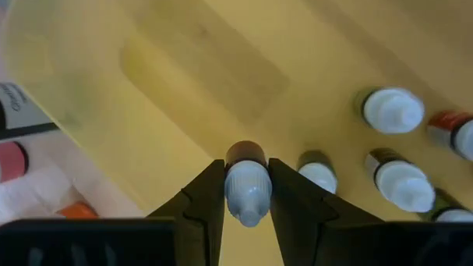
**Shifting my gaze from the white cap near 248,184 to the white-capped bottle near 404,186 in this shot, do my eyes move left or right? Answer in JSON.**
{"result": "right"}

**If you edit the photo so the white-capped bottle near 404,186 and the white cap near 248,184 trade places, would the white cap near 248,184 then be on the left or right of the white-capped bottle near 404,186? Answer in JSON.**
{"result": "right"}

